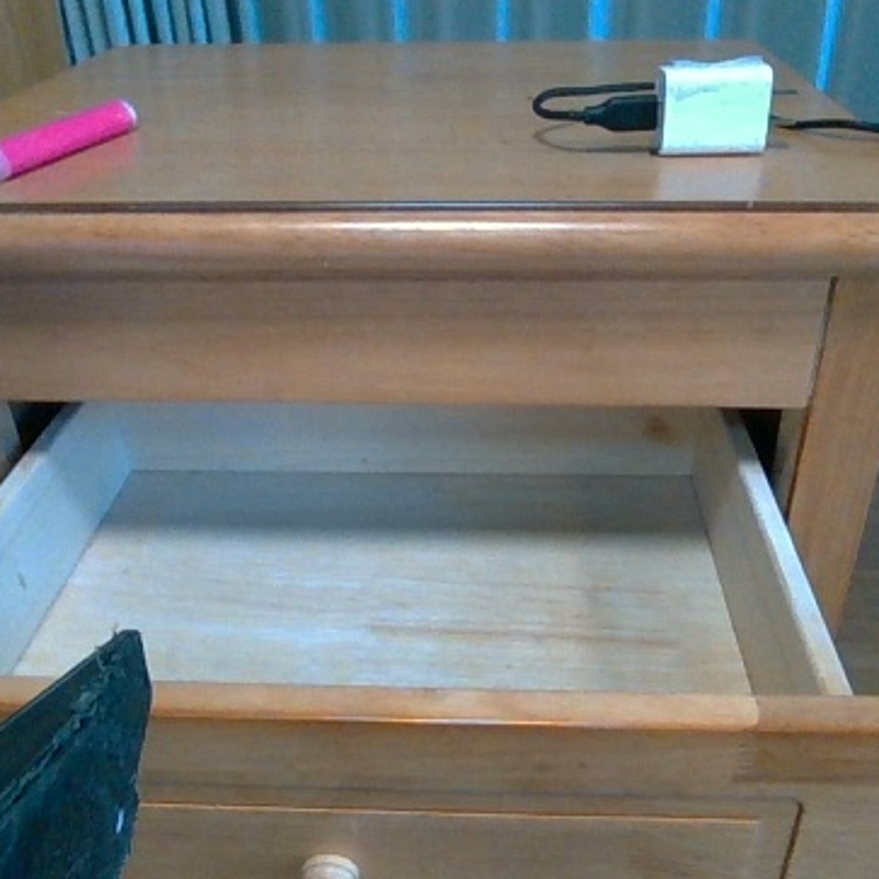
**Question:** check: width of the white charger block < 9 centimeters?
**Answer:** yes

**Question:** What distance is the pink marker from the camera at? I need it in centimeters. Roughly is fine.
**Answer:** It's roughly 41 centimeters from the lens.

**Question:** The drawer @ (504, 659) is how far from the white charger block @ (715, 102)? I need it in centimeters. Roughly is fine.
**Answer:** About 26 centimeters apart.

